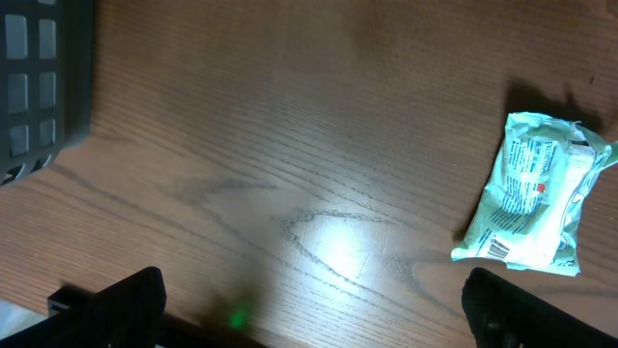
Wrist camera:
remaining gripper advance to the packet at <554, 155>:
115 mm.
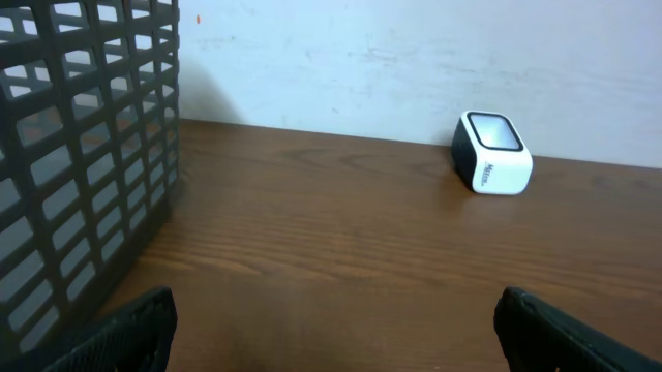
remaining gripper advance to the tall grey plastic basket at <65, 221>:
101 mm.
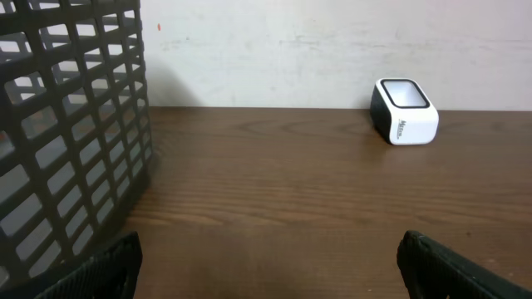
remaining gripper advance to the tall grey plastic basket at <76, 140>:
128 mm.
